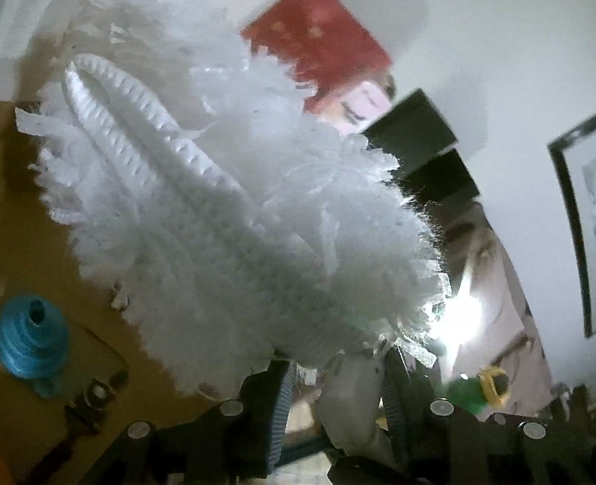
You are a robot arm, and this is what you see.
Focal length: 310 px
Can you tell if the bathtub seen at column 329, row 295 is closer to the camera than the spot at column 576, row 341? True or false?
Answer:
Bathtub not visible.
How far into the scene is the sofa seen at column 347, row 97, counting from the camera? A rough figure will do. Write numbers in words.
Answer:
Not visible.
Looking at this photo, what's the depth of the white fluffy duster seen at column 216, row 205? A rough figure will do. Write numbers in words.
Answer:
Four inches.
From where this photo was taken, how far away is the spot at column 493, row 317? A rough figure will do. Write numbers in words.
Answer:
Forty inches.
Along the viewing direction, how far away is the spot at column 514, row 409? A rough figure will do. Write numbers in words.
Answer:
Fifty-five inches.
